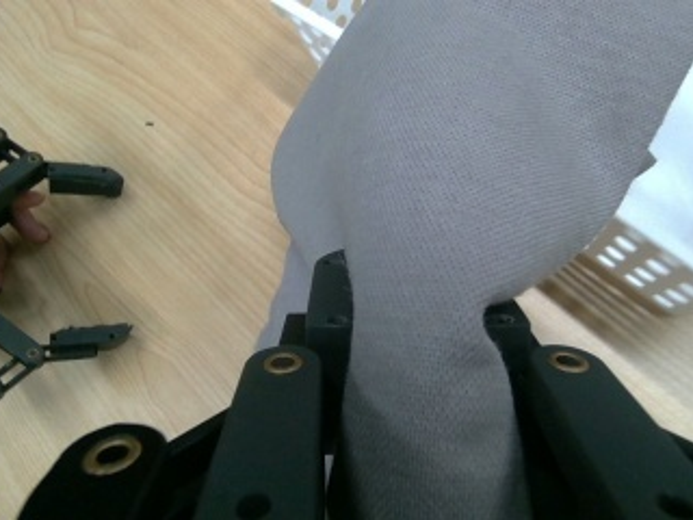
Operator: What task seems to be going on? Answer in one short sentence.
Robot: A gripper seems to be picking up or moving a grey cloth near a basket.
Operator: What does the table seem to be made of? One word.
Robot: Wood
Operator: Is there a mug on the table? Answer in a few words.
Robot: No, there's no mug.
Operator: More than 5.7 inches between the camera and pixel (466, 384)?
Robot: no
Operator: Which is at a greater distance from the camera, the cloth at (486, 163) or pixel (254, 59)?
Robot: pixel (254, 59)
Operator: Find the depth of pixel (657, 105). Roughly is fine.
Robot: 4 inches
